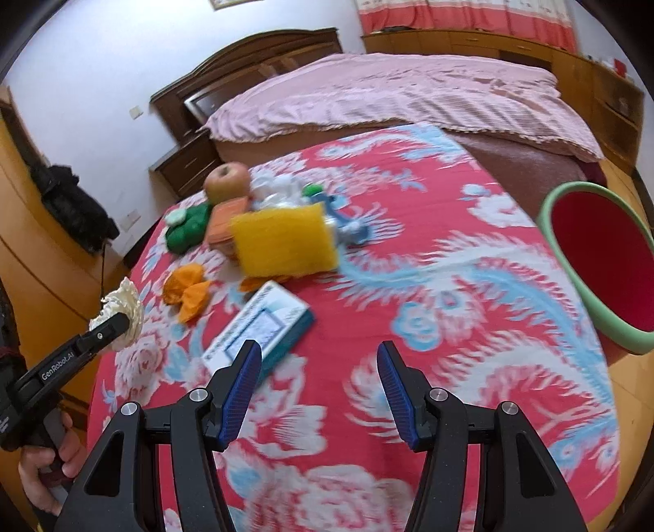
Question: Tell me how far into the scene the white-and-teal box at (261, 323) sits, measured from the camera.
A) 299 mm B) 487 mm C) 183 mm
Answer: C

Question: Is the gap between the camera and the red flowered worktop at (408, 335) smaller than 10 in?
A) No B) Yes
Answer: B

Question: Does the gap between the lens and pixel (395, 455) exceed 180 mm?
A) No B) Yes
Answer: A

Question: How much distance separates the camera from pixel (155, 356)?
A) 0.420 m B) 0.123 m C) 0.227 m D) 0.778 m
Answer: C

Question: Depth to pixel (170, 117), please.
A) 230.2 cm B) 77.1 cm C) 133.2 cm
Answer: C

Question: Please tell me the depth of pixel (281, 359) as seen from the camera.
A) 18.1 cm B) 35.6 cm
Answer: A

